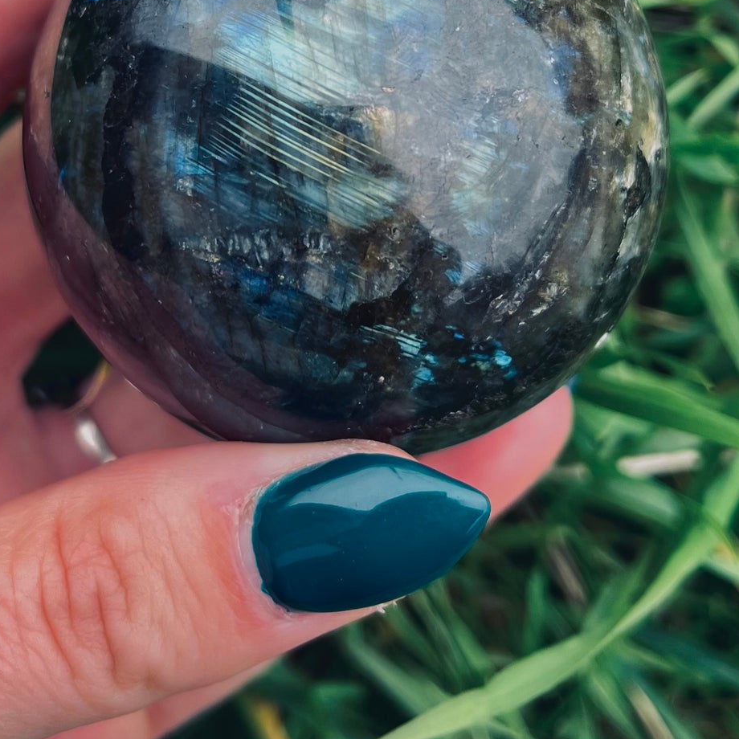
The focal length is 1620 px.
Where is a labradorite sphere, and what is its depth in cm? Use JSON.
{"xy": [346, 139], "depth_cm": 15.5}
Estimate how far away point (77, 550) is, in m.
0.16
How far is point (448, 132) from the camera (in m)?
0.16
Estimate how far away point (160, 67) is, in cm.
16.1
